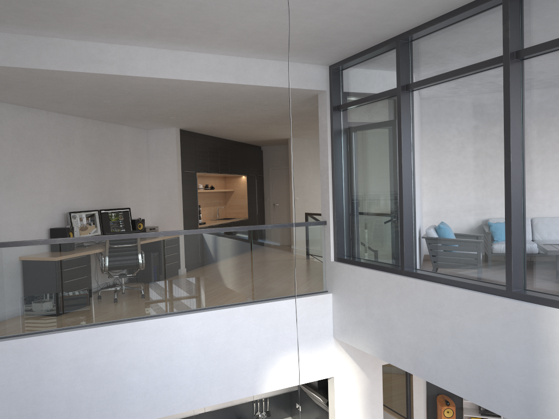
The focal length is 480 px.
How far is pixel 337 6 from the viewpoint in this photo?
3984 mm

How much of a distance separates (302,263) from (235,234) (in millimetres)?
950

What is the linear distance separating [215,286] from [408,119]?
2738 mm

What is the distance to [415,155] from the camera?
15.8ft

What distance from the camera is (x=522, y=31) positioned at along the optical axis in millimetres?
3717

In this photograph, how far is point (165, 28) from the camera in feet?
14.4

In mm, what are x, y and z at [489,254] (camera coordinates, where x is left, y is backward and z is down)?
(-1775, -4084, 380)

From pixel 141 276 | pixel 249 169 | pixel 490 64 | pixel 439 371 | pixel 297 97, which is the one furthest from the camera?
pixel 249 169

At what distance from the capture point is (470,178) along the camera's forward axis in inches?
167

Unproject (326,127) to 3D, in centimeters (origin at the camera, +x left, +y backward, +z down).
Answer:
(-57, -596, -101)

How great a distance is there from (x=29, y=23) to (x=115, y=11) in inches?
33.1

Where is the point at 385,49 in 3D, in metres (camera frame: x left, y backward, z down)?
(-1.12, -5.09, -1.68)

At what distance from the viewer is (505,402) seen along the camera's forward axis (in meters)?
3.81

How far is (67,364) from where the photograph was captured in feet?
15.3

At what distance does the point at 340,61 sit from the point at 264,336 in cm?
334

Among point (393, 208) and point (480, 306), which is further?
point (393, 208)

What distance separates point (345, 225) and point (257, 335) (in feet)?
5.55

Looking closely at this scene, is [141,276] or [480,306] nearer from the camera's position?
[480,306]

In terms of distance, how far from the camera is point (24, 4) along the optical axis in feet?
12.3

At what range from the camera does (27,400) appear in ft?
14.8

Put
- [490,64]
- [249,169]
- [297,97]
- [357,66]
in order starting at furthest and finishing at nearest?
[249,169], [297,97], [357,66], [490,64]

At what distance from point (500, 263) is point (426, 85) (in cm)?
178

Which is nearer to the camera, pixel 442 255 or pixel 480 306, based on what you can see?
pixel 480 306
